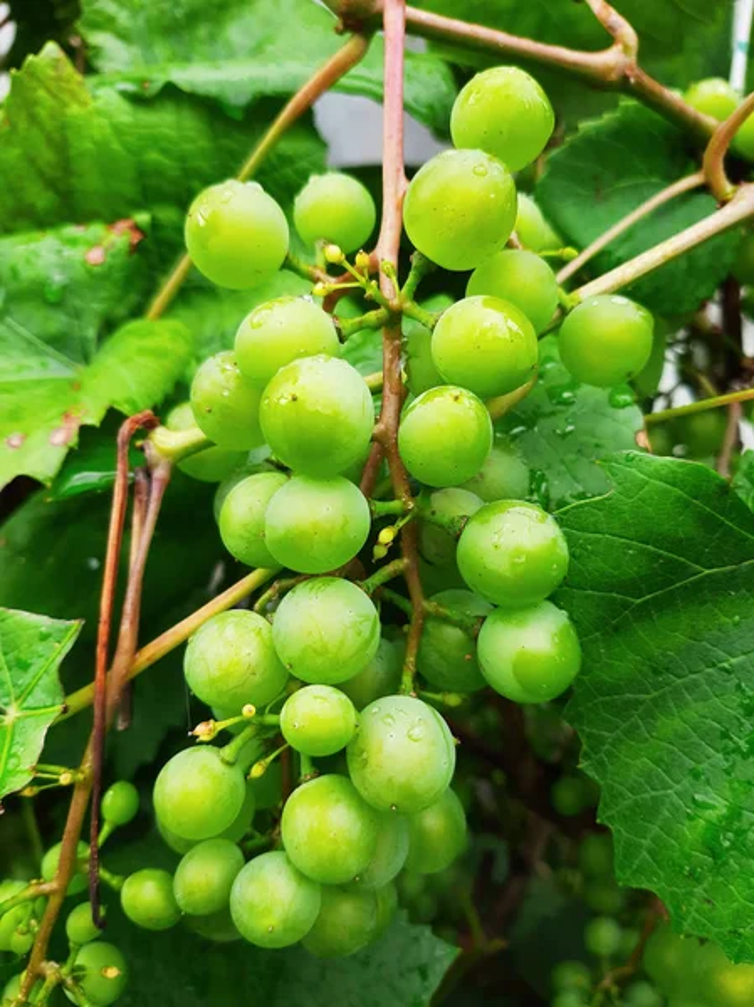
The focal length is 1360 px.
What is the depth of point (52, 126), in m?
0.219
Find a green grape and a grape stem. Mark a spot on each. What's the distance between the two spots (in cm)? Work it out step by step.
Green grape: at (460, 208), depth ≈ 16.4 cm
Grape stem: at (271, 141), depth ≈ 21.4 cm
Gap across the image ≈ 3.4 cm
Depth gap = 21.4 - 16.4 = 5.0 cm
Total distance = √(gap across the image² + depth gap²) = √(3.4² + 5.0²) = 6.0 cm
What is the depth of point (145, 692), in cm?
22.0
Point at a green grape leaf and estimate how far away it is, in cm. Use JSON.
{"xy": [625, 185], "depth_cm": 22.0}
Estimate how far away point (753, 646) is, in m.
0.170
